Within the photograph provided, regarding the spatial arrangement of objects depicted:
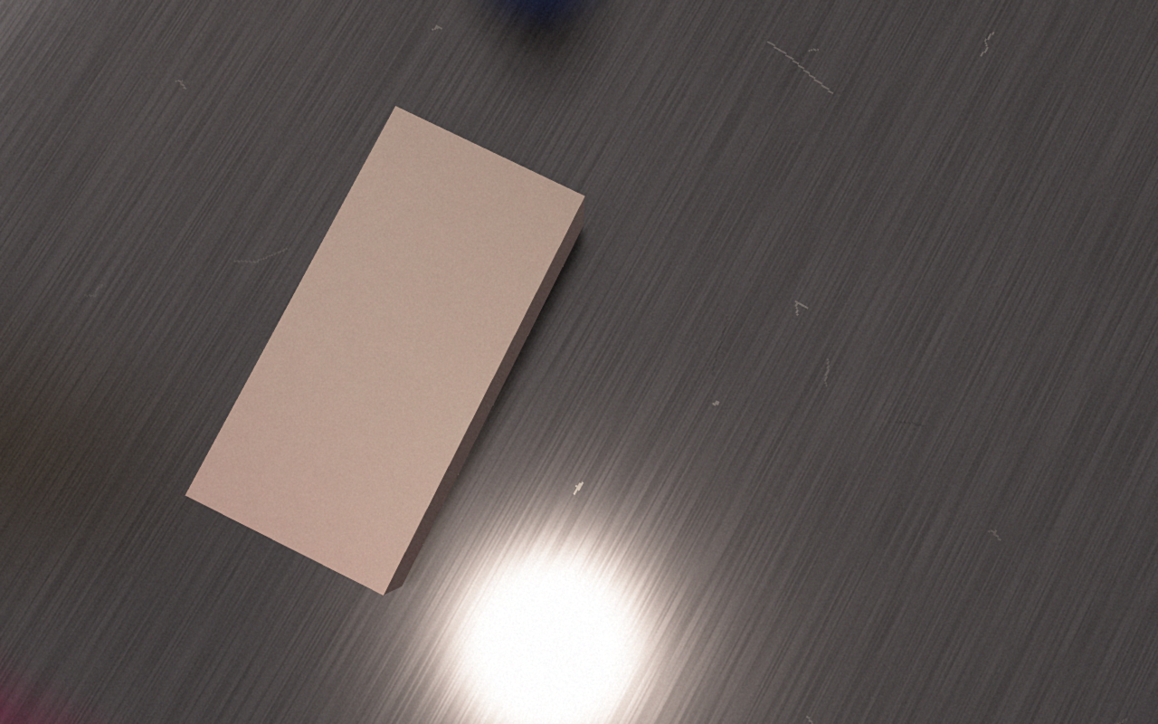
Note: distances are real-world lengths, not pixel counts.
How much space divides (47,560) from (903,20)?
0.261 m

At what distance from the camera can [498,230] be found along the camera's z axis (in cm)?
23.8

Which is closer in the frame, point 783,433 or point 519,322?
point 519,322

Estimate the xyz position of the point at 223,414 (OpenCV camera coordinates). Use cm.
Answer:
(-9.0, 1.3, 25.7)

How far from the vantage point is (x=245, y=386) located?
9.16 inches

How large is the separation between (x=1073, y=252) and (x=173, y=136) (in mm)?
238

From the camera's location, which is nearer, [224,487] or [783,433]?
[224,487]

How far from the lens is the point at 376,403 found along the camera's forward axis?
0.232 m

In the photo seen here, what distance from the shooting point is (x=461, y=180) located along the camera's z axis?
0.240 m

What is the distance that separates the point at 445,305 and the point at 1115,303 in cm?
17.2

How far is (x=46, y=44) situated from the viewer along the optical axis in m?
0.270

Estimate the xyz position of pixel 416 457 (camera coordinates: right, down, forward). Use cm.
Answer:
(-3.7, 2.2, 23.1)

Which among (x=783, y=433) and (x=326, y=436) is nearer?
(x=326, y=436)

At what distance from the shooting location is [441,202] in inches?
9.42

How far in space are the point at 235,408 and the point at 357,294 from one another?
3.8cm

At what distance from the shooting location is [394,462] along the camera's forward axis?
0.756 feet

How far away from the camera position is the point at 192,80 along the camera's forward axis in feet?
0.884

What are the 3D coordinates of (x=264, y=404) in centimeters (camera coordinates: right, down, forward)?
(-7.2, 1.0, 23.2)

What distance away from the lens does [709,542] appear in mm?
254

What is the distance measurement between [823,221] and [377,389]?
123 millimetres

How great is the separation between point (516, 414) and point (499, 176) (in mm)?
60
